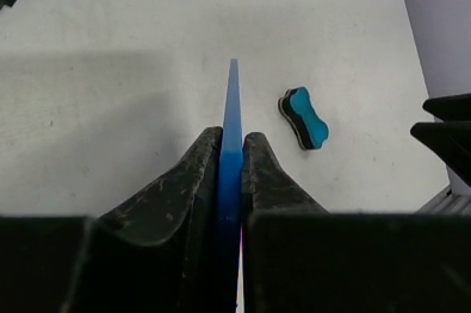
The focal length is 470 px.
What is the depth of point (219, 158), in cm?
11.8
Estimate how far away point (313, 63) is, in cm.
59.5
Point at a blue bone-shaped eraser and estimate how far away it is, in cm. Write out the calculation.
Pixel: (293, 105)
Endpoints: (288, 90), (319, 148)
Size in the image = sqrt((319 - 288)**2 + (148 - 90)**2) = 66 px
Actual size ~ 7.8 cm
Distance from the camera = focal length * actual size / size in the image = 470 * 7.8 / 66 = 55.5 cm
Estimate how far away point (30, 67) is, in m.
0.34
